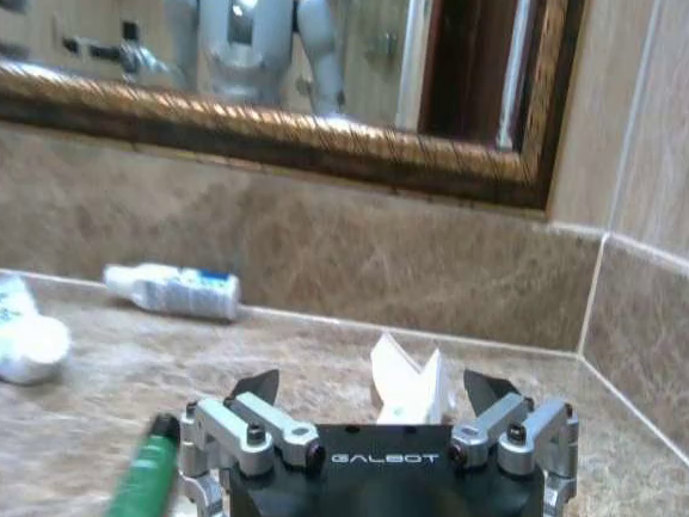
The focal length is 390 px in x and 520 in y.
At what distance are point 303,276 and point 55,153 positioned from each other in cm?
29.9

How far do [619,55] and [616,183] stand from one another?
0.111 m

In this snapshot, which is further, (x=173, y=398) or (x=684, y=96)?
(x=684, y=96)

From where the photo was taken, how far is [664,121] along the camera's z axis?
40.5 centimetres

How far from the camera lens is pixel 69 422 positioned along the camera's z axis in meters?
0.277

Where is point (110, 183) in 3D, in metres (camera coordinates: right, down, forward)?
(-0.268, -0.065, 0.448)

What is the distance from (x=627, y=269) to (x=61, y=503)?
52.2 cm

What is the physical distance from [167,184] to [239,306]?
0.133m

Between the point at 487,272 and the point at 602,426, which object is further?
the point at 487,272

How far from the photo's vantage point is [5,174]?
446 millimetres

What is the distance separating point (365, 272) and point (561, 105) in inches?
10.52

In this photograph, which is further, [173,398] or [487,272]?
[487,272]

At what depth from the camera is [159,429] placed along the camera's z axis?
9.91 inches

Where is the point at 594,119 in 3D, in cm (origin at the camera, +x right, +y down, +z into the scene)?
(29.7, -12.3, 45.3)

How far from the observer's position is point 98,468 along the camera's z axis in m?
0.247

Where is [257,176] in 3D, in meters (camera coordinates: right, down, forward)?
(-0.100, -0.071, 0.449)

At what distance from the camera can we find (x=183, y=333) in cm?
40.2

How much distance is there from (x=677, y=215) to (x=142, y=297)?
0.554m

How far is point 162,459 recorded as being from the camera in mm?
236

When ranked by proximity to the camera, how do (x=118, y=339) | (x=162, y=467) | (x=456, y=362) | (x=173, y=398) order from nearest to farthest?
(x=162, y=467) → (x=173, y=398) → (x=118, y=339) → (x=456, y=362)

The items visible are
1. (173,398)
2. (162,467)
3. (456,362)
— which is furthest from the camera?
(456,362)

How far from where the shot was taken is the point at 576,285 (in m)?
0.472

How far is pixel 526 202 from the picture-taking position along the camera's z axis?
456 millimetres
